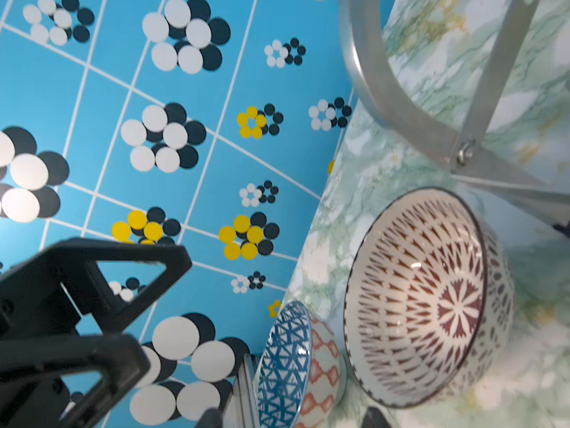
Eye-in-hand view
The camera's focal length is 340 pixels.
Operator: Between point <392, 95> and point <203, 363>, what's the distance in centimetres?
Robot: approx 60.1 centimetres
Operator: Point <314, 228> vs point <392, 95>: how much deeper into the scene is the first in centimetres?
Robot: My estimate is 35.7 centimetres.
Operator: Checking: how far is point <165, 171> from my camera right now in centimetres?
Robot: Depth: 53.6 centimetres.
